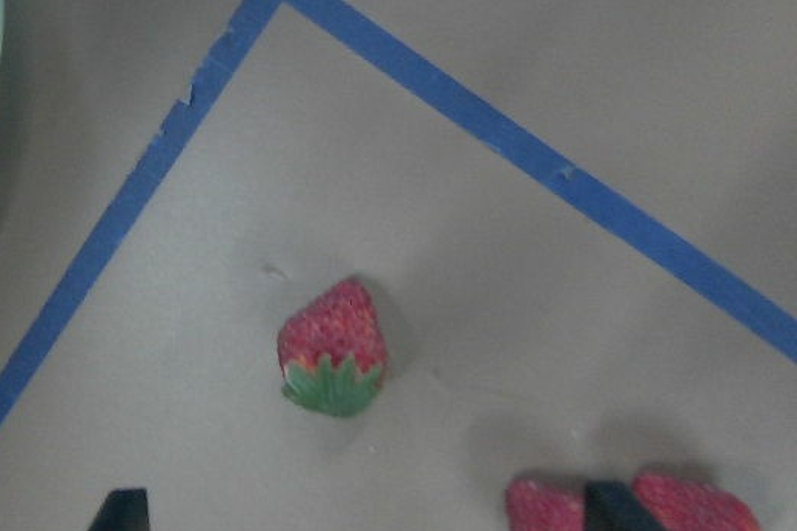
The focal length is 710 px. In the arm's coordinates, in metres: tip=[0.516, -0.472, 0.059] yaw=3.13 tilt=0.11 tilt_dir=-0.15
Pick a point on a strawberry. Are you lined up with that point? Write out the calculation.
Strawberry: at (330, 344)
Where the gripper would land: (371, 416)
Error right in the image ≈ -0.009 m
Error up in the image ≈ 0.029 m
Image right, in the arm's axes = (cos(yaw), sin(yaw)) = (cos(3.13), sin(3.13)) = (-1.000, 0.012)
Image up, in the arm's axes = (-sin(yaw), cos(yaw)) = (-0.012, -1.000)
Move = error right × image right + error up × image up = -0.009 × (-1.000, 0.012) + 0.029 × (-0.012, -1.000) = (0.009, -0.029) m
Target = tip + move = (0.516, -0.472) + (0.009, -0.029) = (0.525, -0.501) m
Distance to move = √(0.009² + (-0.029)²) = 0.030 m
Lined up (within 0.02 m)? 0.030 ≥ 0.02, so no
